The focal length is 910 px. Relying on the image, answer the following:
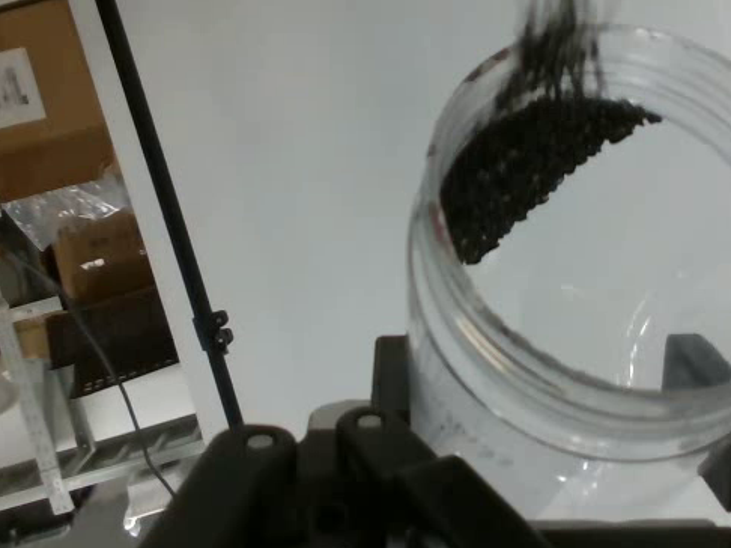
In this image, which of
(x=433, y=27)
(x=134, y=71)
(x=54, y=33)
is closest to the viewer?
(x=134, y=71)

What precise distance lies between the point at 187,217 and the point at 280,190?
114 millimetres

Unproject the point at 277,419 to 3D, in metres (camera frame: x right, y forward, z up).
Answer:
(-0.106, 1.111, -0.176)

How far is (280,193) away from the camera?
1050mm

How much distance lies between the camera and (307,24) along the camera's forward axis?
1.01 m

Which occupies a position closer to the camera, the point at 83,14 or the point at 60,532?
the point at 83,14

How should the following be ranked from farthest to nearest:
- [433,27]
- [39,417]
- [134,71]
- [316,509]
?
[39,417] > [433,27] > [134,71] > [316,509]

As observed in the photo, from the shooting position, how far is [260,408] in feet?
3.64

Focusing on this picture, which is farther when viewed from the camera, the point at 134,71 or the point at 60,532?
the point at 60,532

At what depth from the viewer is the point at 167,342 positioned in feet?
5.98

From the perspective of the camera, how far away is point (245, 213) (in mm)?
1059

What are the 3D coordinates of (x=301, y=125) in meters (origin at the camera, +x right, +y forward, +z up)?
(-0.072, 1.032, 0.168)

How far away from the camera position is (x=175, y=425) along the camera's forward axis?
3.16 metres

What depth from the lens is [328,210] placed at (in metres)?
1.05

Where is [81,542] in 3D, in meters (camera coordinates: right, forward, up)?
(-1.060, 3.505, -1.009)

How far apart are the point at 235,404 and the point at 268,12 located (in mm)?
429

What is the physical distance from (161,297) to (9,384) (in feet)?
4.77

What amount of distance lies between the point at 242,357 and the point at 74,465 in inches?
109.40

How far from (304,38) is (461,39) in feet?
0.57

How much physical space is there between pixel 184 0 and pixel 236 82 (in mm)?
102

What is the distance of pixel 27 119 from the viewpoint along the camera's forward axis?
4.008 ft

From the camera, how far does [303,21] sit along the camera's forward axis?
3.303 feet
